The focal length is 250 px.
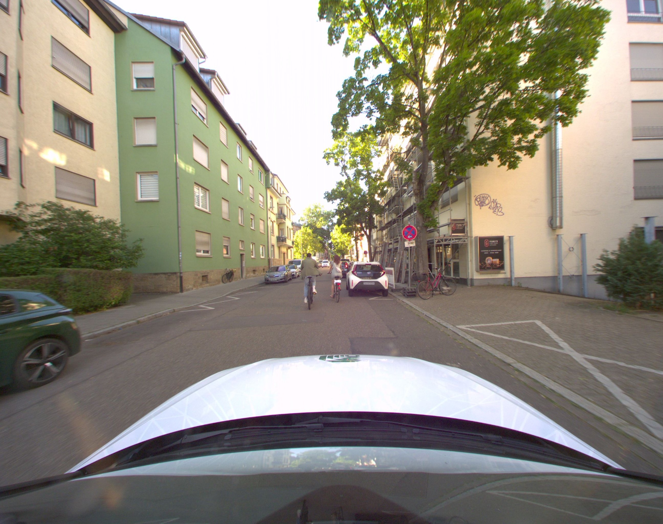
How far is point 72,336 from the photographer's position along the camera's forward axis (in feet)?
12.7

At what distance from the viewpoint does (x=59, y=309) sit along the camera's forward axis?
3.88 m

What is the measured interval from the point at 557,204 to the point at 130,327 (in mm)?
17034

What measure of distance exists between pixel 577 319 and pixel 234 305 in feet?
34.2

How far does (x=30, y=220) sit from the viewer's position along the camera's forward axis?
9.38 metres

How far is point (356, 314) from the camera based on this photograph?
722cm

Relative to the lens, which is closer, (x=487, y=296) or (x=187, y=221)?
(x=487, y=296)

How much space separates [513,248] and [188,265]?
17.0 m

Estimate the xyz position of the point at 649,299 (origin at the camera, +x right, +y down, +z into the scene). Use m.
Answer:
(7.43, 0.90, 5.87)

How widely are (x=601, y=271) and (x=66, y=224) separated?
16196mm

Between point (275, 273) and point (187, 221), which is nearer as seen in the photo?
point (187, 221)

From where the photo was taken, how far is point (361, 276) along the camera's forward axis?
34.4 ft

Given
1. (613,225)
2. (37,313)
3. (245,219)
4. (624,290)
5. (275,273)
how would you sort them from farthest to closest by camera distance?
(245,219)
(275,273)
(613,225)
(624,290)
(37,313)

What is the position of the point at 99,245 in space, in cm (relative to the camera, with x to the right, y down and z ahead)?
(-877, -55, 918)

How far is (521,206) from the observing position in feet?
38.0

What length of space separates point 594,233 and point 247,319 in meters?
15.6

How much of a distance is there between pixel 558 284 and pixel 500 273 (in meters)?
2.72

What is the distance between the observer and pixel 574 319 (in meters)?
5.49

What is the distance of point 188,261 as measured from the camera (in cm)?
1441

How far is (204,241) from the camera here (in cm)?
1649

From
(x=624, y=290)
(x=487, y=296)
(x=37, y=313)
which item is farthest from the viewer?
(x=487, y=296)

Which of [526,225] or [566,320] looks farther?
[526,225]

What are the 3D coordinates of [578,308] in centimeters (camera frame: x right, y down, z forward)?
(614, 120, 627)
